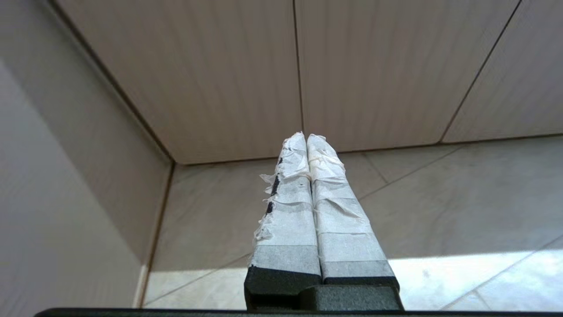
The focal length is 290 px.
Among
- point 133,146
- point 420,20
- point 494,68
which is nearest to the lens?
point 420,20

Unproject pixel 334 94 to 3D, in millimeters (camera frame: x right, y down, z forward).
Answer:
(130, -166, 711)

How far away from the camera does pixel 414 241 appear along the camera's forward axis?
0.782 m

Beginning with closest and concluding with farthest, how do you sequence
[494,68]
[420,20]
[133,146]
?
[420,20]
[494,68]
[133,146]

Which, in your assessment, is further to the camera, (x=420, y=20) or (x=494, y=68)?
(x=494, y=68)

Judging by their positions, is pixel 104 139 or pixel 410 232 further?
pixel 410 232

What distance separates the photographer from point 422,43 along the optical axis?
58.9cm

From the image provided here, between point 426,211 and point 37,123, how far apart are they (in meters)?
0.940

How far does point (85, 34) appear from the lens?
1.769ft

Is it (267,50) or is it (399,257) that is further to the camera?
(399,257)

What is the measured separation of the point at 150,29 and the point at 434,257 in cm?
85.9

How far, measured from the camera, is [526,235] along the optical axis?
757 millimetres

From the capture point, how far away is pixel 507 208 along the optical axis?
804mm

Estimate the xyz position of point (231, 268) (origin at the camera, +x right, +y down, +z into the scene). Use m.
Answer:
(-0.140, 0.296, 0.781)

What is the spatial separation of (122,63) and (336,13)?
1.487ft

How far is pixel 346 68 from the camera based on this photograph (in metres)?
0.640

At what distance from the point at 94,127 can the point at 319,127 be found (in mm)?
560

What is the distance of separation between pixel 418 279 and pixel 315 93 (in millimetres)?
546

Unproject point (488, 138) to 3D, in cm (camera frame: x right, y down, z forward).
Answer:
(64.7, -7.0, 88.2)

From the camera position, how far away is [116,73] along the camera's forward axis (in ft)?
2.039

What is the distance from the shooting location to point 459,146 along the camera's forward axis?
0.935m

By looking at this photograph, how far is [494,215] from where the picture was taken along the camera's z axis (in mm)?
797

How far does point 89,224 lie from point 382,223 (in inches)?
28.99
